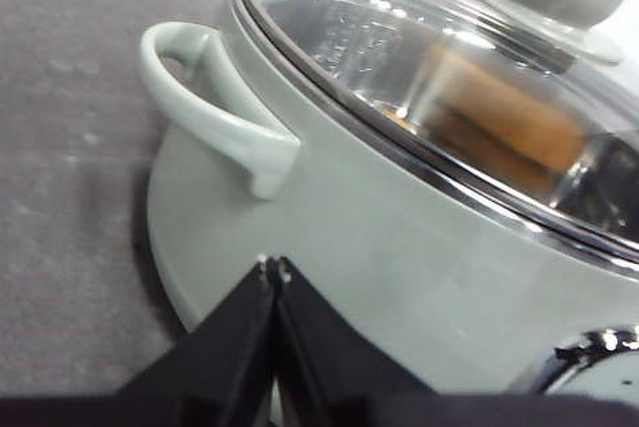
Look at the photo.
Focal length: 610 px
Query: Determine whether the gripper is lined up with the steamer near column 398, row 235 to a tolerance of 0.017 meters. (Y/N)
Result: N
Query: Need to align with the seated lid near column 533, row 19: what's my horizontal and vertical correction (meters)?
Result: Right 0.10 meters, up 0.04 meters
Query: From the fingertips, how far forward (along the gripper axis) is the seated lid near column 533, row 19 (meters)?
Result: 0.12 meters
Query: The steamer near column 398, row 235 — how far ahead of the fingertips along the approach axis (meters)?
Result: 0.05 meters
